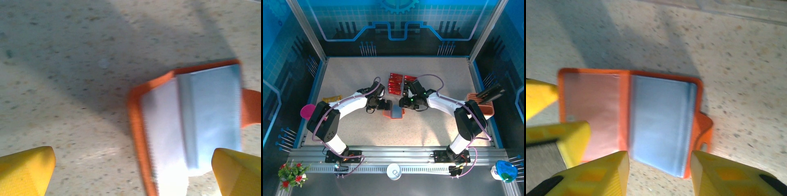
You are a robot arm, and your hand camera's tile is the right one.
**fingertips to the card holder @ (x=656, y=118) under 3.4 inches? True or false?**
True

